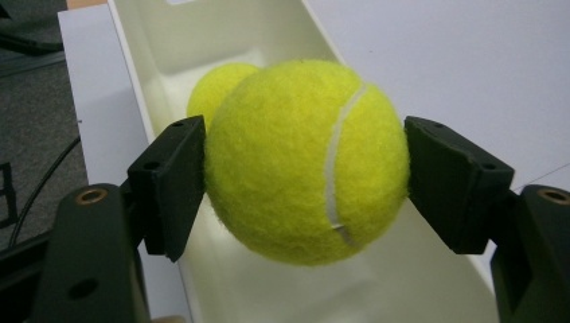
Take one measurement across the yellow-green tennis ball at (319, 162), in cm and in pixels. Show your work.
Physical span ≈ 6.6 cm
Endpoints: (206, 162), (408, 162)
Span in the image = 408 - 206 = 202 px
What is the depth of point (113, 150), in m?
0.22
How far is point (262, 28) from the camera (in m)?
0.23
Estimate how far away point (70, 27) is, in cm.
26.6
